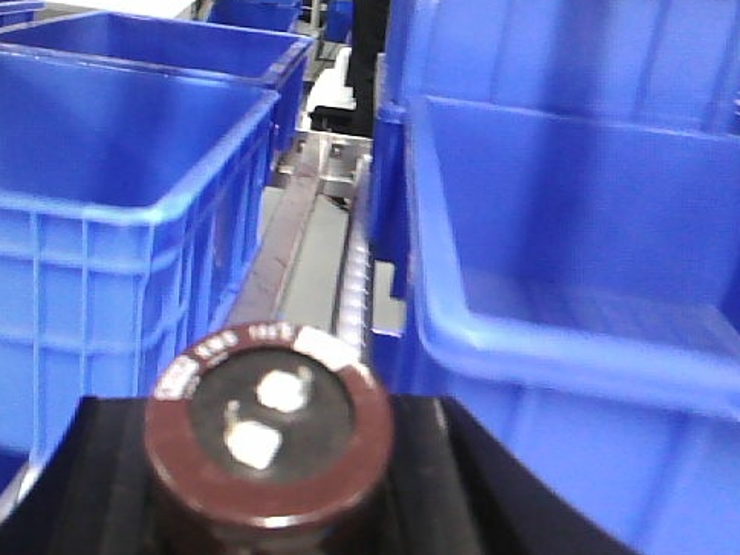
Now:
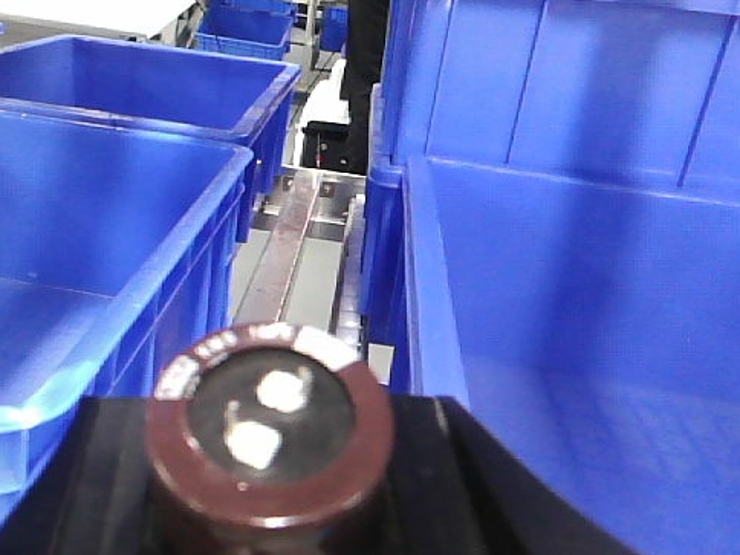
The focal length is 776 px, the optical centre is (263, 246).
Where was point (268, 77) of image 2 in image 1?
[285, 44]
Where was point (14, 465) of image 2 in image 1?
[142, 252]
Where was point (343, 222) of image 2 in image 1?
[351, 180]
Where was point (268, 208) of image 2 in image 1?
[283, 168]
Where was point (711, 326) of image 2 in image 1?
[661, 236]
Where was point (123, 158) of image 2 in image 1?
[169, 100]
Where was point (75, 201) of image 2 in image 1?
[128, 138]
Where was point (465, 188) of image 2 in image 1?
[457, 123]
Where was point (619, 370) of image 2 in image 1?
[586, 276]
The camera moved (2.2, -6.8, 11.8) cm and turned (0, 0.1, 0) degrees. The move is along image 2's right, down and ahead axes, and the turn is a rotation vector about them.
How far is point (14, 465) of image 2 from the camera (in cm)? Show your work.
Same point in image 1: (142, 252)
Lens distortion: small
Without the rotation = (142, 252) rotated by (0, -0.1, 0) degrees = (141, 252)
Shift in y = 252 − 465 = -213 px
Pixels from centre = 252 − 246 = 6 px
Depth = (focal length × move down − pixels from centre × move ahead) ÷ shift = (776 × (-6.8) − 6 × 11.8) ÷ (-213) = (-5276.8 − 70.8) ÷ (-213) = -5347.6 ÷ (-213) = 25.1 cm
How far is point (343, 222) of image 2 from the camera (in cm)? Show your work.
Same point in image 1: (351, 180)
Lens distortion: small
Without the rotation = (351, 180) rotated by (0, -0.1, 0) degrees = (350, 180)
Shift in y = 180 − 222 = -42 px
Pixels from centre = 180 − 246 = -66 px
Depth = (focal length × move down − pixels from centre × move ahead) ÷ shift = (776 × (-6.8) − (-66) × 11.8) ÷ (-42) = (-5276.8 − (-778.8)) ÷ (-42) = -4498 ÷ (-42) = 107.1 cm
